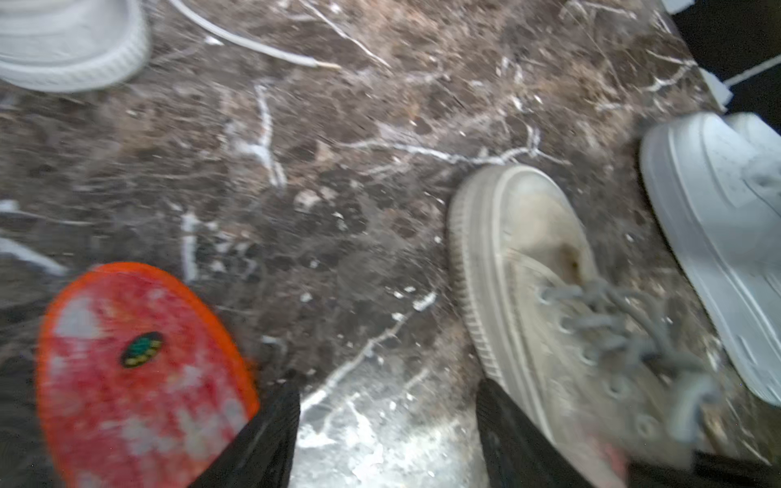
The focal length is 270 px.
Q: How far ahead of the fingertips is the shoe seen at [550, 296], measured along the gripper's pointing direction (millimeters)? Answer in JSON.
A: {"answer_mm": 57}
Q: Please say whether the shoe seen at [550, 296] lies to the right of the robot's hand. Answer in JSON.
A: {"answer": true}
